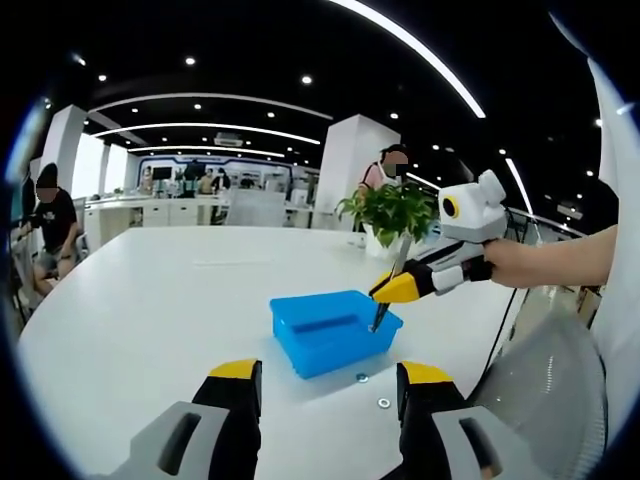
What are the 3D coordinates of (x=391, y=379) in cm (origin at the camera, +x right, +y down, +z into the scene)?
(8.2, 16.3, 24.9)

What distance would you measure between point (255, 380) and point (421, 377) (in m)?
0.077

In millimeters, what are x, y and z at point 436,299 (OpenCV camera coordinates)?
(294, 110, 536)

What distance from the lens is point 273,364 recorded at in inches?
9.70

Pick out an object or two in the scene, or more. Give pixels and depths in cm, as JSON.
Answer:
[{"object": "container", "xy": [335, 328], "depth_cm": 34.8}, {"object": "tweezers", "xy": [379, 316], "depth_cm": 23.3}, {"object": "potted plant", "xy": [390, 210], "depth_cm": 72.3}]

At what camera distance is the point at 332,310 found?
363 millimetres

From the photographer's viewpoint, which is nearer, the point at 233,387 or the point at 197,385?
the point at 233,387

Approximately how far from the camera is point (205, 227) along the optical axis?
3.047 feet

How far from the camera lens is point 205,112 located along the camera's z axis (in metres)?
2.860

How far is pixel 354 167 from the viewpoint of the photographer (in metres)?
2.902

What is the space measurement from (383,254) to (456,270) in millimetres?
678

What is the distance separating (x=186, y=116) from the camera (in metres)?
2.795

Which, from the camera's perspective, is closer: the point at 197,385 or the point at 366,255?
the point at 197,385

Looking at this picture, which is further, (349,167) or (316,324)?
(349,167)

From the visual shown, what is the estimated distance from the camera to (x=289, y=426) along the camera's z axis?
0.162 meters

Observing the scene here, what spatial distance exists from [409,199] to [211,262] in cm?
71.3

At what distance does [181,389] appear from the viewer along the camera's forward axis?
0.528 ft

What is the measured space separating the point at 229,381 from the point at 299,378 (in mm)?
184
